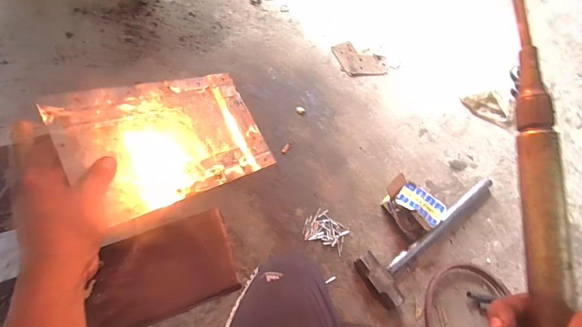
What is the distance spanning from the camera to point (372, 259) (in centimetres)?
84.7

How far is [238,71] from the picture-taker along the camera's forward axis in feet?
3.658

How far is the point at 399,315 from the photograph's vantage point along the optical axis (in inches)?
33.24

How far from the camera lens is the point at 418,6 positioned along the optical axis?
1.251 meters

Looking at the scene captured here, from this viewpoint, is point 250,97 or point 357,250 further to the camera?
point 250,97

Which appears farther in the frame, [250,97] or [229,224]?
[250,97]

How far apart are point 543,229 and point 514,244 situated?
2.698ft

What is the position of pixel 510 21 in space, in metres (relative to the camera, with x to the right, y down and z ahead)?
(0.777, -0.501, 1.179)

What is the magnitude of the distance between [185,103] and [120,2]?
3.310ft

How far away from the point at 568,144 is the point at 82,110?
130.7cm

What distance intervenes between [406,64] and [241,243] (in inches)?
31.66

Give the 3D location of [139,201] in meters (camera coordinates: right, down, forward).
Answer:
(-0.172, 0.043, 0.377)

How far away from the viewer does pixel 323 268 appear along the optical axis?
886 millimetres

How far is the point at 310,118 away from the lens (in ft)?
3.479

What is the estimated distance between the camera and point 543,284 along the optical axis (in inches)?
9.14

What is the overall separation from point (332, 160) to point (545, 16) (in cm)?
100.7

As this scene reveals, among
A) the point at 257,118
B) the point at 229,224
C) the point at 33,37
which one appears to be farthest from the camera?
the point at 33,37

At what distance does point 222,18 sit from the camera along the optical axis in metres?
1.196

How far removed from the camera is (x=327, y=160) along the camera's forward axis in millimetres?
1006

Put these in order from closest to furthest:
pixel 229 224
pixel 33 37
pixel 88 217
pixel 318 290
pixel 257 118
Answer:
pixel 88 217 < pixel 318 290 < pixel 229 224 < pixel 257 118 < pixel 33 37

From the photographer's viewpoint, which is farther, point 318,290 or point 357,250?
point 357,250

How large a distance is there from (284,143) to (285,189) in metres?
0.147

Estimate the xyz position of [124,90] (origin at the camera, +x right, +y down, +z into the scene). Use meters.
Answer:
(-0.211, -0.092, 0.422)
